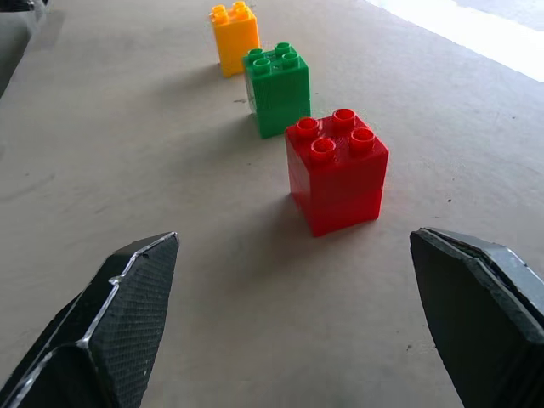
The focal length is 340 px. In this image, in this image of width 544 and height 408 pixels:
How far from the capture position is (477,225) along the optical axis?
0.450 feet

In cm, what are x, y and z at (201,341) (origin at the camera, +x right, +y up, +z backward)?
(-2.3, -4.7, -11.6)

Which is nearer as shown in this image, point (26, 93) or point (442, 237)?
point (442, 237)

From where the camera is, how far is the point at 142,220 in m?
0.164

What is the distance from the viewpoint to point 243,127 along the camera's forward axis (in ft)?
0.685

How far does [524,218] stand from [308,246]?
0.089m

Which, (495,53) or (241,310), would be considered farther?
(495,53)

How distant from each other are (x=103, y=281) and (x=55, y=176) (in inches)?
6.46

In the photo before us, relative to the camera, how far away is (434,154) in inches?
6.68

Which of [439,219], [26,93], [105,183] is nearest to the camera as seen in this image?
[439,219]

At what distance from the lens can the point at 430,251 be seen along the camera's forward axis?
8.6 centimetres

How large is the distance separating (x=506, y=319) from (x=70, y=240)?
17.3cm

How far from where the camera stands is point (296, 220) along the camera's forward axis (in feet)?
0.502

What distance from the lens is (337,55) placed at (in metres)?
0.258

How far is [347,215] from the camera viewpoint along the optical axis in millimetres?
142

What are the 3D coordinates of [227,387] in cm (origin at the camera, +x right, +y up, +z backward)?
(-1.3, -5.8, -10.6)

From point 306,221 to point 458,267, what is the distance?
83 millimetres

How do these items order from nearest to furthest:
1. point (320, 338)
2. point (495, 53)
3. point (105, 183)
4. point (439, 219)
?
point (320, 338) → point (439, 219) → point (105, 183) → point (495, 53)

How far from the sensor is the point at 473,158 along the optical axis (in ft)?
0.538

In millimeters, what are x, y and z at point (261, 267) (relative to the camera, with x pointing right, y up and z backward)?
(-3, -25, -137)

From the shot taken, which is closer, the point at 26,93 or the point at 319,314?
the point at 319,314

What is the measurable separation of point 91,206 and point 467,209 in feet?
0.598

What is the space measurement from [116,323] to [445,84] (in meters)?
0.230
